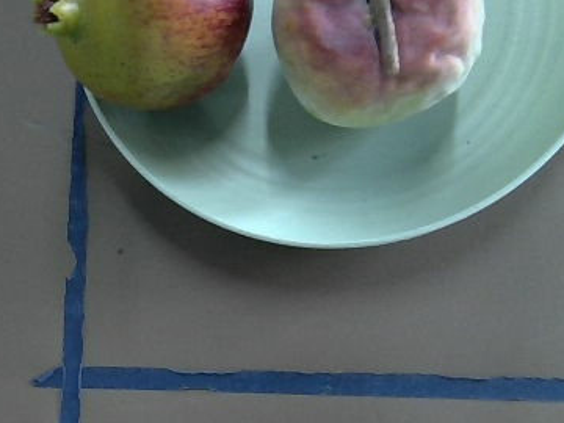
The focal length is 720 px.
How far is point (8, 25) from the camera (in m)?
0.354
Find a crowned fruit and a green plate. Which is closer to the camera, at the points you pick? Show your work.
Crowned fruit: at (157, 8), depth ≈ 25.6 cm
Green plate: at (408, 179), depth ≈ 30.5 cm
Depths: 25.6 < 30.5
Closer to the camera: crowned fruit
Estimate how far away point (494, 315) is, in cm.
30.5
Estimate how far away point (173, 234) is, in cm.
33.0
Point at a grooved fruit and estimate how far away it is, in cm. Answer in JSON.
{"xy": [378, 14], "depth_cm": 25.1}
